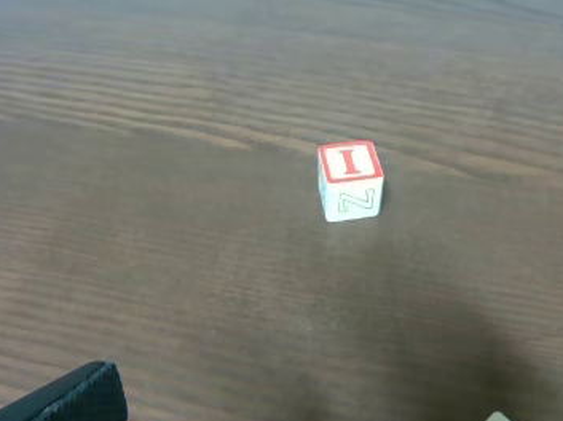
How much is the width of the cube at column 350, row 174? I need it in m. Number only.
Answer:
0.033
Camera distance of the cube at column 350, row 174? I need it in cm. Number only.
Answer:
26.6
